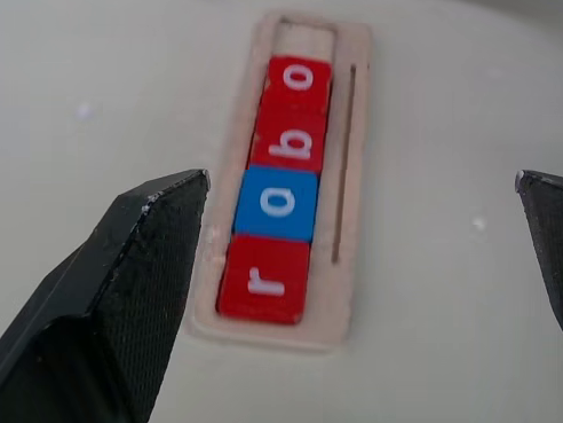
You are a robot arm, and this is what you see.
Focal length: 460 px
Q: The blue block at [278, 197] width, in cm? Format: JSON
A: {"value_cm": 2.9}
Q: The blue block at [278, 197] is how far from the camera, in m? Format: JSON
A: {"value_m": 0.179}
